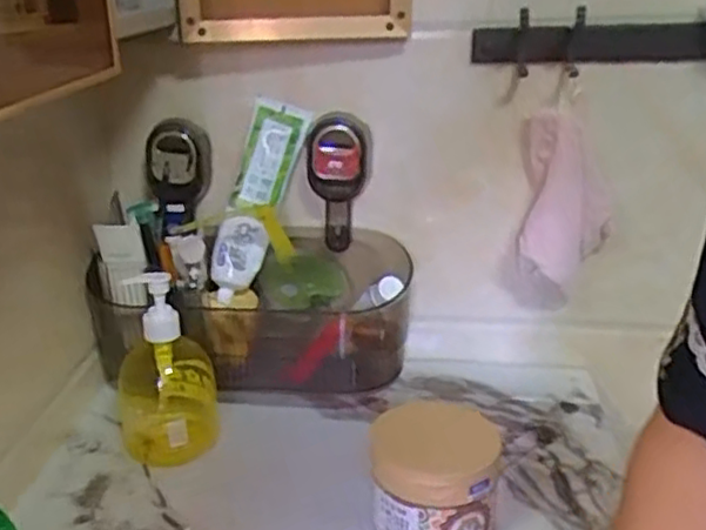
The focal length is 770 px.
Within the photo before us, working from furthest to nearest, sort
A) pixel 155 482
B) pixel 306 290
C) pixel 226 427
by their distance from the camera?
pixel 306 290, pixel 226 427, pixel 155 482

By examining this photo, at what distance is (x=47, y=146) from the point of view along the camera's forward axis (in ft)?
2.28

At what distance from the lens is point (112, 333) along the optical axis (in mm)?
753

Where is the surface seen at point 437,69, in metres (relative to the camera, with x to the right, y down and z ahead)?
(0.077, -0.178, 0.713)

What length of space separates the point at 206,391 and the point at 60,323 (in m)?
0.15

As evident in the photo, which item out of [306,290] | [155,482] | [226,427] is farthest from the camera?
[306,290]

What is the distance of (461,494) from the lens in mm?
552

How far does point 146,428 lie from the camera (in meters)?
0.68

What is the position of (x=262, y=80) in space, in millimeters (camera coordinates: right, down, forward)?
(-85, -173, 720)

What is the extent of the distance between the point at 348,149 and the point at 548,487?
1.129 feet

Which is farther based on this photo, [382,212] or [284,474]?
[382,212]

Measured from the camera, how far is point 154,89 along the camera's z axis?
2.406 feet

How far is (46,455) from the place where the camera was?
0.68 m

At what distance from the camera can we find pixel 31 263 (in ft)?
2.24

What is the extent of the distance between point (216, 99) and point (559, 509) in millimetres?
462

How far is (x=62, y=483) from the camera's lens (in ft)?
2.13

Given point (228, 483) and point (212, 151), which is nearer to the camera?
point (228, 483)

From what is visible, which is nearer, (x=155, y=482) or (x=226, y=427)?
(x=155, y=482)

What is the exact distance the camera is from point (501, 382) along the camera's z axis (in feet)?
2.69

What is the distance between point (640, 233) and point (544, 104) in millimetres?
152

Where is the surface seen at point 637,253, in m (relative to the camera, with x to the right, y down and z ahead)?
(0.270, -0.011, 0.761)

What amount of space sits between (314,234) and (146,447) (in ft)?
0.90

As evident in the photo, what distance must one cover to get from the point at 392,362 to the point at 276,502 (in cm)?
16.7
